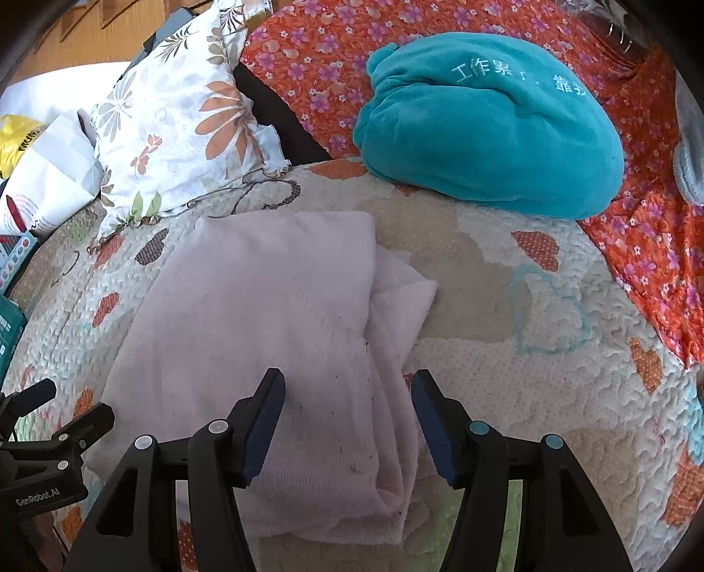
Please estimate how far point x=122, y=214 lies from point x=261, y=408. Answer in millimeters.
About 536 mm.
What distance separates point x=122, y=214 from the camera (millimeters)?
Close to 366 mm.
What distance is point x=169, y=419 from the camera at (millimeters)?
Looks like 121 mm.
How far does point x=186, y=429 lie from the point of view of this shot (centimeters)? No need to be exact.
It's roughly 12 cm from the lens.
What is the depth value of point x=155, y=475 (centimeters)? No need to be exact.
That's 5 cm.
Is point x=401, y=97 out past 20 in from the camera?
No
